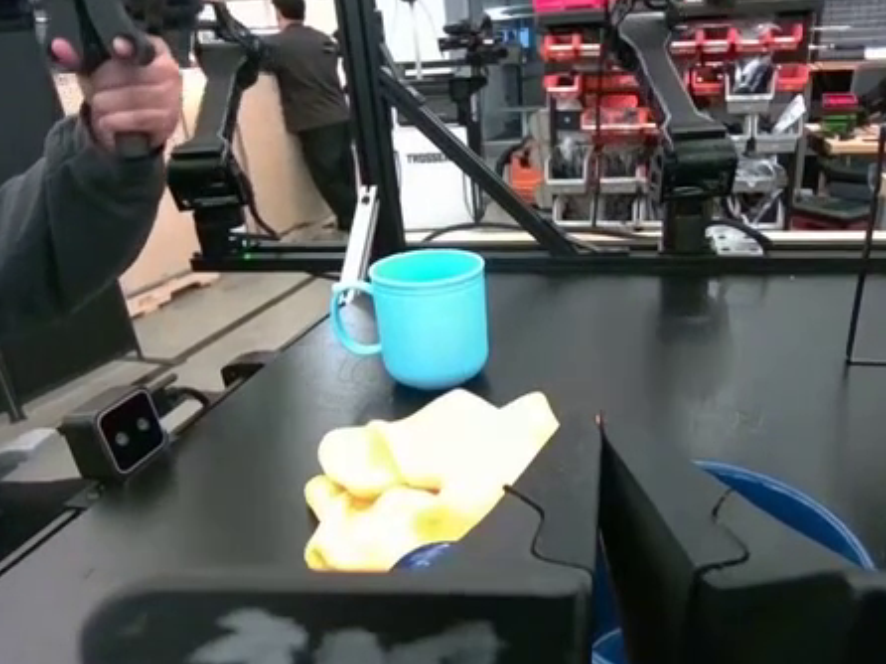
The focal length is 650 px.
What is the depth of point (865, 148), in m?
2.587
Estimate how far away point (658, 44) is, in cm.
81.9
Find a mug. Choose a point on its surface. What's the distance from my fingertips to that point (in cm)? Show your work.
Where the fingertips would meet: at (595, 434), depth ≈ 10.9 cm
Mug: at (424, 362), depth ≈ 49.0 cm
Forward = object depth − fingertip depth = 49.0 − 10.9 = 38.1 cm
Right of the fingertips ≈ -9.3 cm
Down from the fingertips ≈ 1.1 cm
Straight-line distance = √(forward² + right² + down²) = √(38.1² + (-9.3)² + 1.1²) = 39.2 cm
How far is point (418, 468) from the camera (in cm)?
33.6
